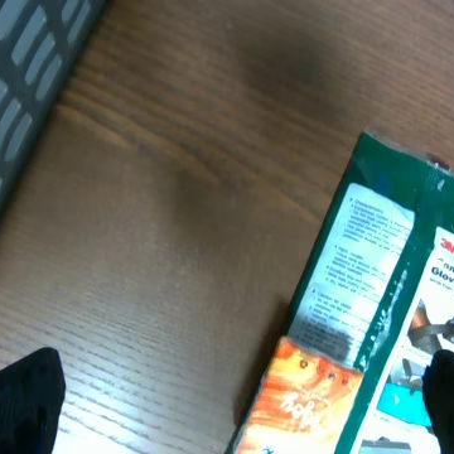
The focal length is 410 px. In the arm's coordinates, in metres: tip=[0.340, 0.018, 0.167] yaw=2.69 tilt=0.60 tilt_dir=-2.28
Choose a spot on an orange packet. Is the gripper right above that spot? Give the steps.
Orange packet: at (309, 386)
Spot straight below the gripper: (192, 311)
Error right in the picture ≈ 0.065 m
Error up in the picture ≈ -0.040 m
Picture right, in the arm's axes = (cos(yaw), sin(yaw)) = (cos(2.69), sin(2.69)) = (-0.900, 0.436)
Picture up, in the arm's axes = (-sin(yaw), cos(yaw)) = (-0.436, -0.900)
Move = error right * picture right + error up * picture up = 0.065 * (-0.900, 0.436) + (-0.040) * (-0.436, -0.900) = (-0.041, 0.064) m
Goal = tip + move = (0.340, 0.018) + (-0.041, 0.064) = (0.299, 0.082) m
Length of the move = sqrt((-0.041)^2 + 0.064^2) = 0.076 m
Lined up (within 0.02 m)? 0.076 >= 0.02, so no
